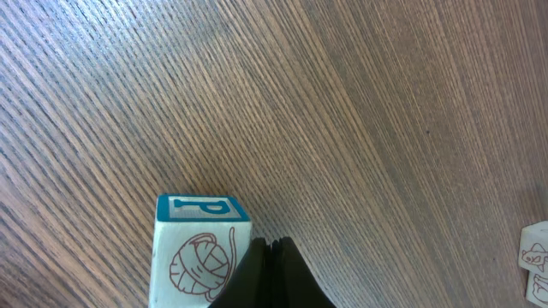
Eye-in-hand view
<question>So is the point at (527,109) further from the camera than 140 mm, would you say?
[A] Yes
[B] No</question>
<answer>[A] Yes</answer>
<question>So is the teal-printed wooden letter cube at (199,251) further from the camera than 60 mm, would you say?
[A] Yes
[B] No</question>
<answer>[A] Yes</answer>
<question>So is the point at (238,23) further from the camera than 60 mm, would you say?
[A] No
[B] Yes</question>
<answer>[B] Yes</answer>
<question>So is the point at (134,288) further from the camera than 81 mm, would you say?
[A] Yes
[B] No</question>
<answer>[A] Yes</answer>
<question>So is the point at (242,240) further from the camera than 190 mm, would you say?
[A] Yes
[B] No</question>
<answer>[B] No</answer>
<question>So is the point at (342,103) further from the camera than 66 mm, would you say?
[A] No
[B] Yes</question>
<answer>[B] Yes</answer>
